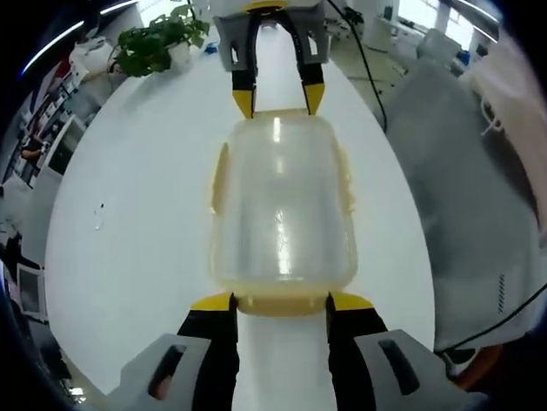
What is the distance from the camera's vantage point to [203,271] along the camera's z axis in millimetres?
209

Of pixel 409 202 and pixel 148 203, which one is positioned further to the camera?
pixel 148 203

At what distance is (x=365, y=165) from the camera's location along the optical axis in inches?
9.64

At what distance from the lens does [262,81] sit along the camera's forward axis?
363 mm

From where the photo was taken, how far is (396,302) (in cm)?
16.6

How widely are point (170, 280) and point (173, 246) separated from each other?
4.8 cm

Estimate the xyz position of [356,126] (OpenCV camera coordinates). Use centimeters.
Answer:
(14.5, -13.8, 27.8)

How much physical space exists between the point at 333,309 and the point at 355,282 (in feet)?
0.416

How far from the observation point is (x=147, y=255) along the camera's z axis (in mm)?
223

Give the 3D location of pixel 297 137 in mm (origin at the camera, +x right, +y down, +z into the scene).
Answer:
(24, -69, 176)

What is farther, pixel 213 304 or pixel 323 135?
pixel 323 135

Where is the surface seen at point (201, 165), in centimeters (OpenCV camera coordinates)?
(-11.6, -6.5, 27.5)

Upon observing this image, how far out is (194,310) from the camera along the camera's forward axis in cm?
8.0

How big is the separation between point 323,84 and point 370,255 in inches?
7.82

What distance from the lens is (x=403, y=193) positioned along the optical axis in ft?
0.727

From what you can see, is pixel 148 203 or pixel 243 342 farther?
pixel 148 203

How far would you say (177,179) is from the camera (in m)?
0.269

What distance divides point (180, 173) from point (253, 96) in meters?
0.181

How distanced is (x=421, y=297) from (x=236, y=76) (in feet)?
1.107

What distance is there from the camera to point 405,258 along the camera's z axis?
0.613ft

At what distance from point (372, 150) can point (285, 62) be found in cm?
37.1

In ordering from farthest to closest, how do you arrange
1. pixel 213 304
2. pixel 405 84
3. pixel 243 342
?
pixel 405 84, pixel 243 342, pixel 213 304

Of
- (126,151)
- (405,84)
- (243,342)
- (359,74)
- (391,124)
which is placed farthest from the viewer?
(359,74)
